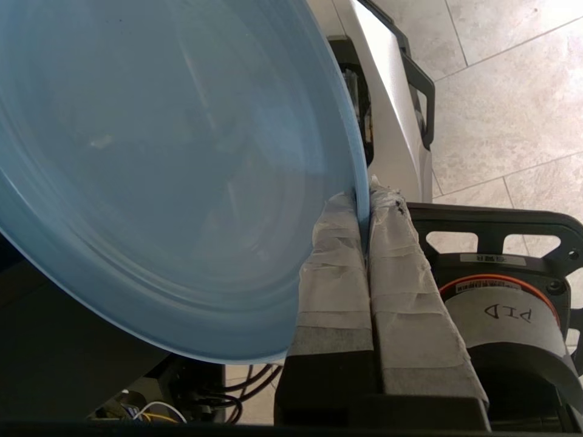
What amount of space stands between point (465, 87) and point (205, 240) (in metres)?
0.99

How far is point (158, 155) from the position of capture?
7.55 inches

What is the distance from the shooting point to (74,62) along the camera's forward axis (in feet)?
0.58

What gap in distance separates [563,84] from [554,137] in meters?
0.14

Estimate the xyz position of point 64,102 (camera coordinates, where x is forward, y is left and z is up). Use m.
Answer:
(0.188, 0.102, 0.053)

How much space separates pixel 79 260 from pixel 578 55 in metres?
1.10

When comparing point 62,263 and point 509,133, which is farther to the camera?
point 509,133

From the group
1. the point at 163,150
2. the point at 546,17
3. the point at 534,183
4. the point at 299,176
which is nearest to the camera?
the point at 299,176

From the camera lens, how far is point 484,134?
102.7 cm

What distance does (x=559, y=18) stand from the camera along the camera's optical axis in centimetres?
83.7

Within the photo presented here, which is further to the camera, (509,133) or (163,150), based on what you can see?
(509,133)

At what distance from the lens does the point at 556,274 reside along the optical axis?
0.23 meters

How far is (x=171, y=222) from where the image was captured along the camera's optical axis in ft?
0.68

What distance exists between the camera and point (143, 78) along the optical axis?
0.561 feet

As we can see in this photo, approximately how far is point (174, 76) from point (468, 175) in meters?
1.10

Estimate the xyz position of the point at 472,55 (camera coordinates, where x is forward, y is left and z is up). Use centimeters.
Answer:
(93.6, -45.1, 40.8)

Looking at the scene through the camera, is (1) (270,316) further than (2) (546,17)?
No

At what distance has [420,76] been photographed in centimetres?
80.7

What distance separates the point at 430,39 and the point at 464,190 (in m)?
0.45

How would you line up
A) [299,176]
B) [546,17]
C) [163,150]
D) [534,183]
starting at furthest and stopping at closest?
[534,183], [546,17], [163,150], [299,176]

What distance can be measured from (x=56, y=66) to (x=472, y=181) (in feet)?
3.71

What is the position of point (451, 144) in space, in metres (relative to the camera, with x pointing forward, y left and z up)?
(1.071, -0.454, 0.211)

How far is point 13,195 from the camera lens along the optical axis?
0.19 metres
